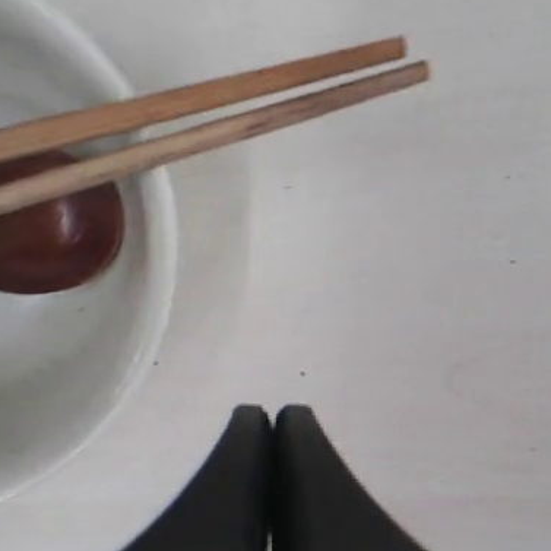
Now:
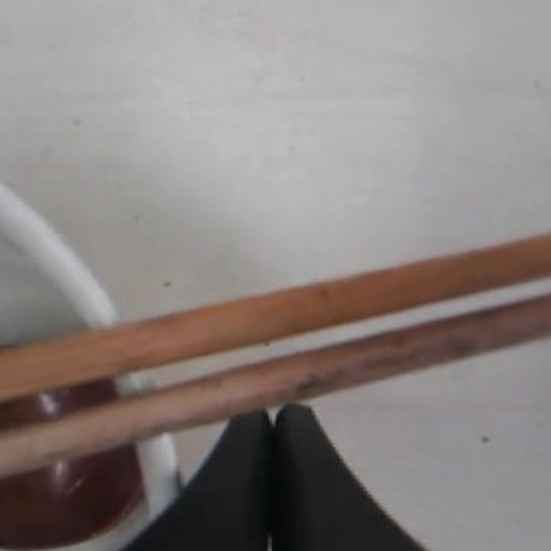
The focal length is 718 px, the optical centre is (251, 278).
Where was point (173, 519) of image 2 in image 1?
on the gripper
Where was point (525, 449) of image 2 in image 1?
[311, 205]
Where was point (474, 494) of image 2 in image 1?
[281, 238]
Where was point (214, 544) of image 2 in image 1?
on the gripper
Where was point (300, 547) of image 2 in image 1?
on the gripper
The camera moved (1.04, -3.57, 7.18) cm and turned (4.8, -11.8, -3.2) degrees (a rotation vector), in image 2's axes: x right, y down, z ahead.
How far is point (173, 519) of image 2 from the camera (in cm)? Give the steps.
In image 1: it moves with the camera, so can't triangulate
Depth ≈ 8.0 cm
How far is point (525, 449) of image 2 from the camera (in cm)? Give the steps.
In image 1: (311, 205)
Lens distortion: small
With the camera's turn undone = (311, 205) rotated by (-4.8, 11.8, 3.2) degrees = (467, 272)
Disparity in y = 272 - 449 = -177 px
Pixels from centre = 272 - 278 = -6 px
Depth = (focal length * move down - pixels from centre * move ahead) / disparity = (718 * (-3.57) - (-6) * 7.18) / (-177) = (-2563.26 - (-43.08)) / (-177) = -2520.18 / (-177) = 14.2 cm
